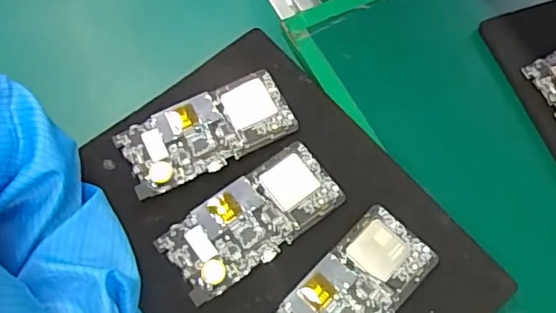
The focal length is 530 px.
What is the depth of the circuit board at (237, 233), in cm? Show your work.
Endpoints: (181, 274), (327, 172)
Physical size ≈ 15.3 cm
Size in pixels = √((327 − 181)² + (274 − 172)²) = 178 px
Depth = focal length × physical size ÷ size in pixels = 530 × 15.3 ÷ 178 = 45.6 cm
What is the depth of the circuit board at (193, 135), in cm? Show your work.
Endpoints: (131, 168), (284, 99)
Physical size ≈ 15.4 cm
Size in pixels = √((284 − 131)² + (168 − 99)²) = 168 px
Depth = focal length × physical size ÷ size in pixels = 530 × 15.4 ÷ 168 = 48.6 cm
